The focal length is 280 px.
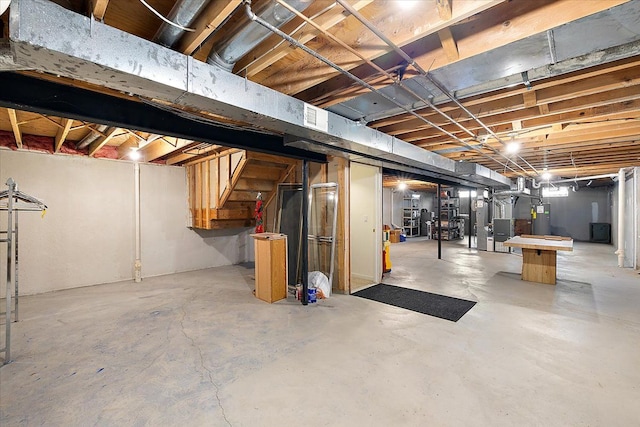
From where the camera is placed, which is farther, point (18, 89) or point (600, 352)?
point (600, 352)

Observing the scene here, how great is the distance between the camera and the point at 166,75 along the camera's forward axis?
4.94 ft

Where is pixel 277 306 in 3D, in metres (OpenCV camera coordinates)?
(-0.55, 1.20, 3.69)

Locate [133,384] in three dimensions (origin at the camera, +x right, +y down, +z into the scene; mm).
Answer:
(-1362, 1249, 2080)

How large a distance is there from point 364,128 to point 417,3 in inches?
62.8

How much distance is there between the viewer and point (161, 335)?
2.87m

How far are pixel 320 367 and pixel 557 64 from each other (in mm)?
2762

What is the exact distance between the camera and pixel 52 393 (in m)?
1.98

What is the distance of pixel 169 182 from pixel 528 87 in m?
5.78

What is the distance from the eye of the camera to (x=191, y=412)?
1.79 m

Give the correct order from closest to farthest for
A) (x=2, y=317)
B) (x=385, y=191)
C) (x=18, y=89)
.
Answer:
(x=18, y=89) < (x=2, y=317) < (x=385, y=191)

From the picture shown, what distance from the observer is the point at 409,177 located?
6094mm

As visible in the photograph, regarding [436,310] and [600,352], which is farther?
[436,310]

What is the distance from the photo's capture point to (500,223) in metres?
8.32

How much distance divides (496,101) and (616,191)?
10.3 metres

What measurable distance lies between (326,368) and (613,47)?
2.87 metres

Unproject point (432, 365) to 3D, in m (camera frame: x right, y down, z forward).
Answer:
(0.91, 1.23, 2.31)

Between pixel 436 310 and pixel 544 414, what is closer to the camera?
pixel 544 414

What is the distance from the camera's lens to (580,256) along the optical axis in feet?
24.6

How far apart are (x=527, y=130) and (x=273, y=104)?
3.32 meters

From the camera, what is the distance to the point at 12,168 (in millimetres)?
4160

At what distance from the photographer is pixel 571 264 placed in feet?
21.1

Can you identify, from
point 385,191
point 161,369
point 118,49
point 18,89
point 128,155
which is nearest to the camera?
point 118,49
